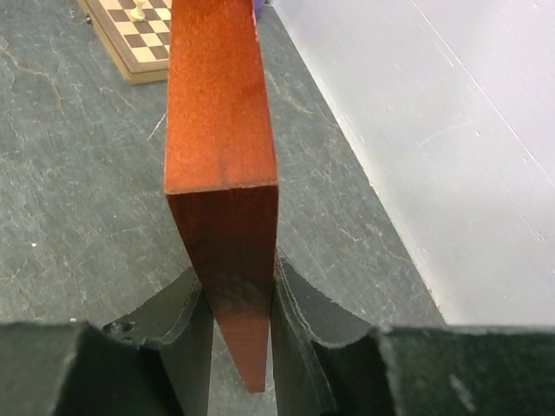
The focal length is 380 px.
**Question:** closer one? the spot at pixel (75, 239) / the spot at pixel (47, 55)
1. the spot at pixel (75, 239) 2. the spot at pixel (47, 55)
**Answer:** 1

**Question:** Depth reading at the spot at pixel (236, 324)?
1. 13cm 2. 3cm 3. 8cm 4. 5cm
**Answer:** 1

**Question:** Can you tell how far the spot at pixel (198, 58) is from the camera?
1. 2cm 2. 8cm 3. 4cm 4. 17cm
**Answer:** 2

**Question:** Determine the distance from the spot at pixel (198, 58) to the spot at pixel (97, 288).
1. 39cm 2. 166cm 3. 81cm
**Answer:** 1

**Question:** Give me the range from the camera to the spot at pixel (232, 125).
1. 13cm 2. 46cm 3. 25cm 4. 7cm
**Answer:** 4

